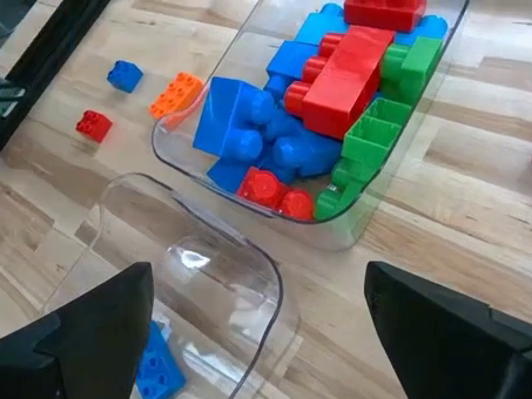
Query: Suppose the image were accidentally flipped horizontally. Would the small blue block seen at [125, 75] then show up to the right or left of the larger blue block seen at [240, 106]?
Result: Right.
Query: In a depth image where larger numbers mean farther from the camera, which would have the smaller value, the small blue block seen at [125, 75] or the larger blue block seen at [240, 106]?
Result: The larger blue block.
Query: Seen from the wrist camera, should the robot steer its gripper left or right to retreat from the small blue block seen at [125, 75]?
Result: Right.
